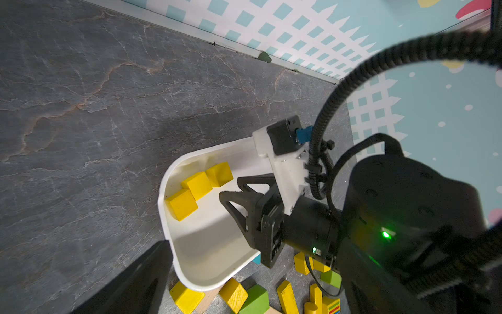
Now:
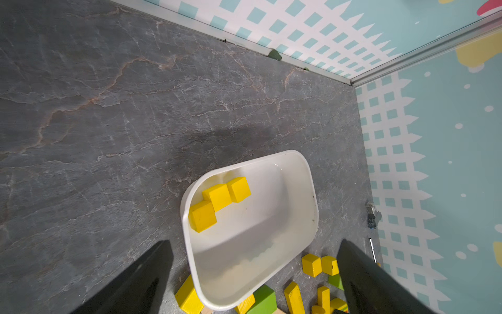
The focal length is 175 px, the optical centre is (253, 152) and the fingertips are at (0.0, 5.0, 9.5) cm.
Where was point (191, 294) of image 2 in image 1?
[185, 292]
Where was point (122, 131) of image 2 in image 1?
[110, 136]
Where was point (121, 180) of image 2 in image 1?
[110, 186]
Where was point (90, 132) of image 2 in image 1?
[77, 138]
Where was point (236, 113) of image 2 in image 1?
[226, 116]
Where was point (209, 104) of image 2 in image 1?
[198, 107]
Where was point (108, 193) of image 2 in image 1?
[96, 199]
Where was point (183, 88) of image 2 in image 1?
[172, 92]
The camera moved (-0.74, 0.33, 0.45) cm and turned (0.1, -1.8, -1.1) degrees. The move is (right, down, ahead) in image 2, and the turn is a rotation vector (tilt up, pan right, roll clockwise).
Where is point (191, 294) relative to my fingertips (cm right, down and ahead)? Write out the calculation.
Same point in image 1: (185, 292)
Lens distortion: small
Corrected for the turn = (185, 292) rotated by (-0.1, 1.8, 1.1) degrees = (189, 290)
Shift in y = 290 - 294 = -4 px, too small to triangulate
Depth ≈ 22.2 cm
Right of the camera ≈ -7.9 cm
Down from the camera ≈ 16.9 cm
From the fingertips = (right, down, depth) - fingertips = (-7.9, 16.9, 22.2) - (0.0, 5.0, 9.5) = (-7.9, 11.9, 12.7) cm
Between the fingers? no
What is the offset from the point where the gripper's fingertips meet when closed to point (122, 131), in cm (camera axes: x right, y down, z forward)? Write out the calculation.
Same point in image 1: (110, 136)
Lens distortion: small
Corrected for the turn = (110, 136) rotated by (-0.1, 1.8, 1.1) degrees = (119, 134)
Shift in x = 119 - 122 = -3 px, too small to triangulate
Depth ≈ 22.5 cm
Right of the camera ≈ -16.8 cm
Down from the camera ≈ -2.5 cm
From the fingertips = (right, down, depth) - fingertips = (-16.8, -2.5, 22.5) - (0.0, 5.0, 9.5) = (-16.8, -7.5, 13.0) cm
Between the fingers? no
